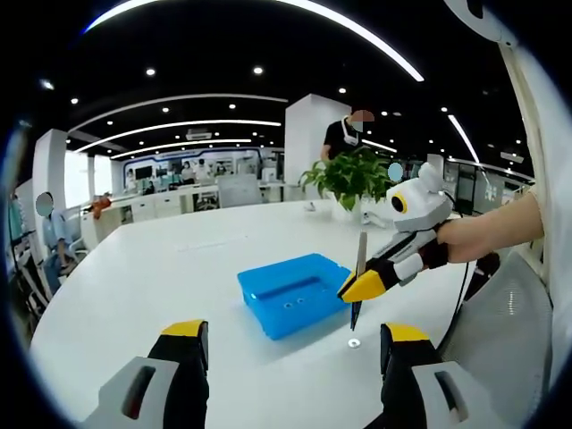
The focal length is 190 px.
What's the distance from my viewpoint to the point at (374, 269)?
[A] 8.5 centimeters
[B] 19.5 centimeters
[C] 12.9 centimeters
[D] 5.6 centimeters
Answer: [B]
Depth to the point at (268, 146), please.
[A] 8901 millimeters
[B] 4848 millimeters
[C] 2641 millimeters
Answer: [B]
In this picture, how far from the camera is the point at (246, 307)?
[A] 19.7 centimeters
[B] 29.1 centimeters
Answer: [B]
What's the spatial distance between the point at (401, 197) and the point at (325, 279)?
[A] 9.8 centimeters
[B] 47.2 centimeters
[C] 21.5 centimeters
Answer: [C]
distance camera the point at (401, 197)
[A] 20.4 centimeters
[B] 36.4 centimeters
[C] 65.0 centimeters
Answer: [A]
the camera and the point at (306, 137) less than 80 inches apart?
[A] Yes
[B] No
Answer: [B]
